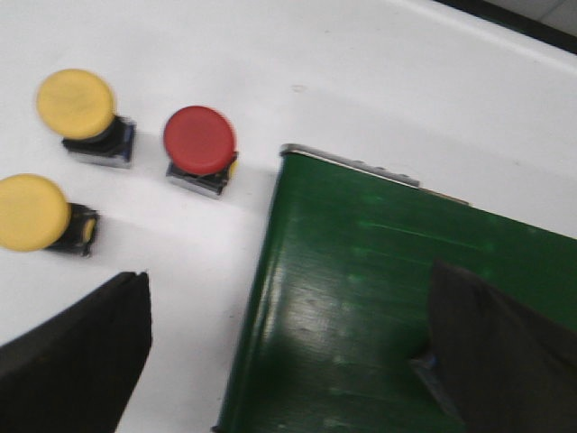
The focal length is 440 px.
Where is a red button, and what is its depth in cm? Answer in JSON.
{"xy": [199, 135], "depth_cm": 23.9}
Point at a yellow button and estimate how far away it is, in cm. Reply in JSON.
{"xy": [34, 207], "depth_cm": 21.3}
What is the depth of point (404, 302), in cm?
24.4
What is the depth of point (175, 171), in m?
0.272
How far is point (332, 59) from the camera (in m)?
0.347
